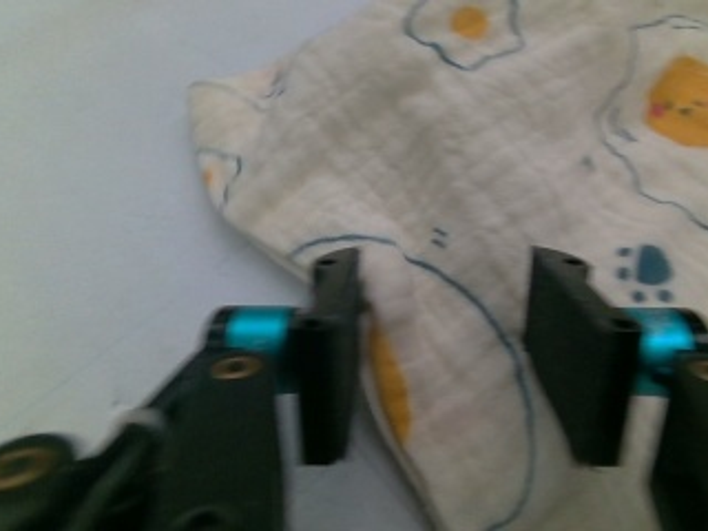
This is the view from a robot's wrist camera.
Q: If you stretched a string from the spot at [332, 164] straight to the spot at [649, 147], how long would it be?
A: 83 millimeters
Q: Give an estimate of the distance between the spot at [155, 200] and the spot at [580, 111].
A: 123 millimeters
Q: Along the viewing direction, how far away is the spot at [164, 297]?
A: 129 millimeters
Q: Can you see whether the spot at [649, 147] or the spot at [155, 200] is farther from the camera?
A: The spot at [155, 200]
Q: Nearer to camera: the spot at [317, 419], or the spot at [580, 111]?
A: The spot at [317, 419]
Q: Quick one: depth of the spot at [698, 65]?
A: 136 millimeters
